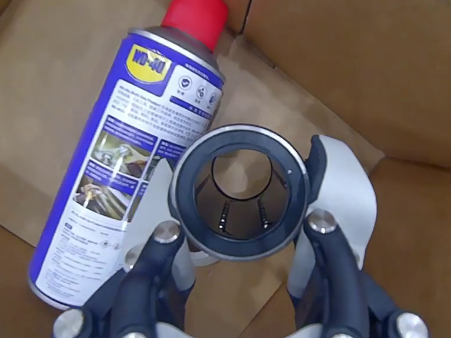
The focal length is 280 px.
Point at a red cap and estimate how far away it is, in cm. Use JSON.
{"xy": [196, 12], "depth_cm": 15.3}
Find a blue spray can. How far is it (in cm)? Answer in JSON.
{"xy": [135, 145], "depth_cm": 14.4}
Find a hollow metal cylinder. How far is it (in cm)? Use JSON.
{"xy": [239, 247], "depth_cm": 10.4}
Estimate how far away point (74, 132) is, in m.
0.200
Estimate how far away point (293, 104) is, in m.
0.210
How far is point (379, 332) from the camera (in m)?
0.067
